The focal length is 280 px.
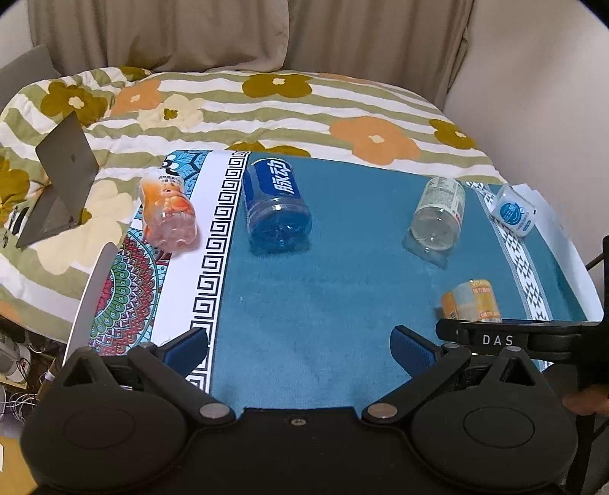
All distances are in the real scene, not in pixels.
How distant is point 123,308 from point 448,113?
1.514m

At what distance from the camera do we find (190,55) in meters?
1.004

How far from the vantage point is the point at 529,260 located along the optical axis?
343mm

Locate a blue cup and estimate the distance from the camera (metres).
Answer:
[275, 205], 0.263 metres

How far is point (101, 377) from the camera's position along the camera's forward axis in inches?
2.63

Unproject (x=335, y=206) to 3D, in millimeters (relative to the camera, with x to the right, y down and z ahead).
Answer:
(46, -73, 349)

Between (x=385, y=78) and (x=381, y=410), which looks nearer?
(x=381, y=410)

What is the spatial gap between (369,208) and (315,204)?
0.232 feet

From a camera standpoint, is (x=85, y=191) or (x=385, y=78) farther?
(x=385, y=78)

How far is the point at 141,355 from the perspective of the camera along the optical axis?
0.277ft

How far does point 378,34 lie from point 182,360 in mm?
1472

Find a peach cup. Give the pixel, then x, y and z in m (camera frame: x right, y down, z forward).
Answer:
(169, 213), at (-0.123, -0.049, 0.247)

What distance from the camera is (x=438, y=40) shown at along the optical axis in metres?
0.927

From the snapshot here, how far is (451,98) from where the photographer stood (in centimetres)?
108.3

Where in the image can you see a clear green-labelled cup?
(437,219)

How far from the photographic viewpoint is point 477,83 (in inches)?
34.27

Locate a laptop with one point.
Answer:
(57, 182)

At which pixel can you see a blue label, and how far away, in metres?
(513,209), 0.338 metres

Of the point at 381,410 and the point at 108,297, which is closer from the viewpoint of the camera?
the point at 381,410

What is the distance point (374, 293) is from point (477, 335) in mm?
131

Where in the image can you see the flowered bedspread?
(266, 110)

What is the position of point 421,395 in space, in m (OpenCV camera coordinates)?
(0.033, 0.035, 0.065)

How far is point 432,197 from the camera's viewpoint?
29.9 cm
